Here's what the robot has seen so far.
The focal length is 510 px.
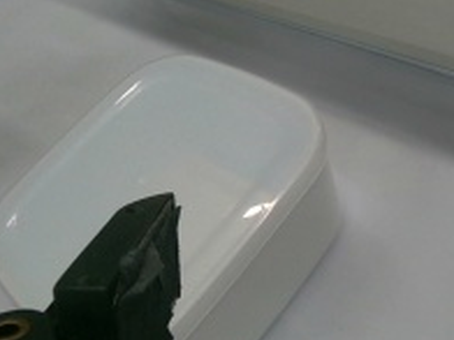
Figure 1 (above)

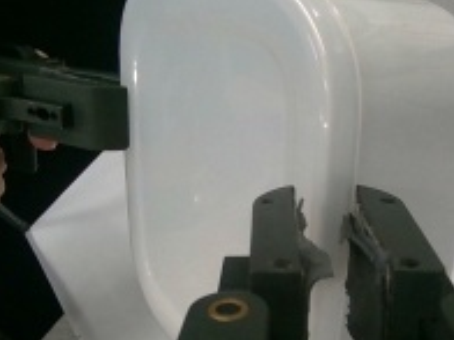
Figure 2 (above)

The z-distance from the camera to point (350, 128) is 3.8 inches.
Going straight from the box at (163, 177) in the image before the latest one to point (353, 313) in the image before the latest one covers 3.8 inches.
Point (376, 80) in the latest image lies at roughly 4.4 inches from the camera.
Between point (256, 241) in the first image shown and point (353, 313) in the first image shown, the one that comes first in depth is point (256, 241) in the first image shown.
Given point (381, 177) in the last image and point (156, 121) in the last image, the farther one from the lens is point (156, 121) in the last image.
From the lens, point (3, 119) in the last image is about 7.9 inches away.
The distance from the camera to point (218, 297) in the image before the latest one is 6.5 inches.
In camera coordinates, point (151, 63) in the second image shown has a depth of 7.4 inches.
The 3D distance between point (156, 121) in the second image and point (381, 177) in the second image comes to 3.9 inches.
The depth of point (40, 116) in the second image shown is 7.7 inches.
